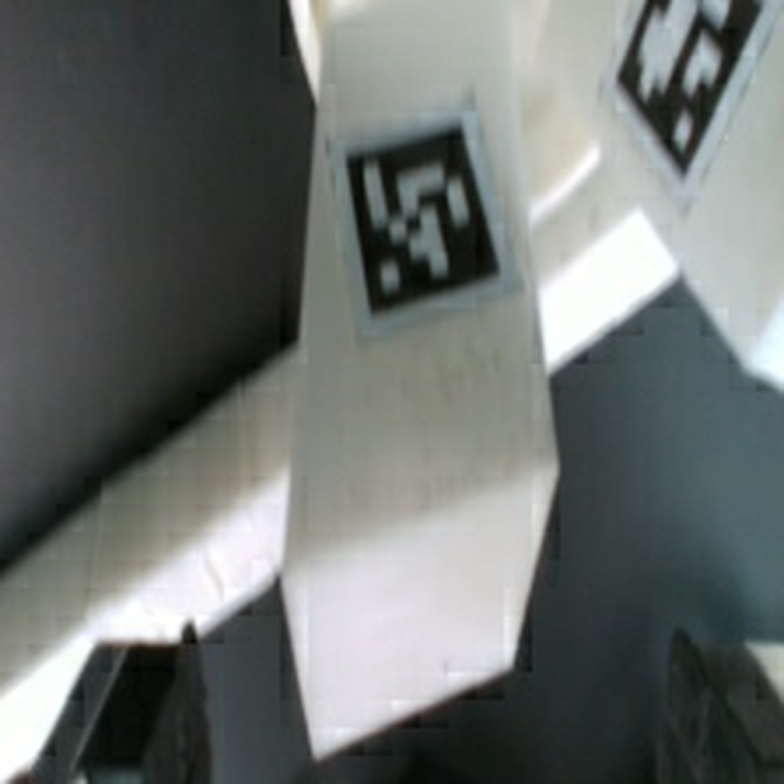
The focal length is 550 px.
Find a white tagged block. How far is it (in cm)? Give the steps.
Pixel: (425, 460)
Edges: (301, 370), (546, 387)
Apparent size = sqrt((546 - 301)^2 + (387 - 370)^2) = 246 px
True size ≈ 3.3 cm
Distance from the camera = focal length * true size / apparent size = 550 * 3.3 / 246 = 7.4 cm
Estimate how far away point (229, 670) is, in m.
0.23
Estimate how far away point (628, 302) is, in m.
0.17
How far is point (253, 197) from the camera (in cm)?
16.3
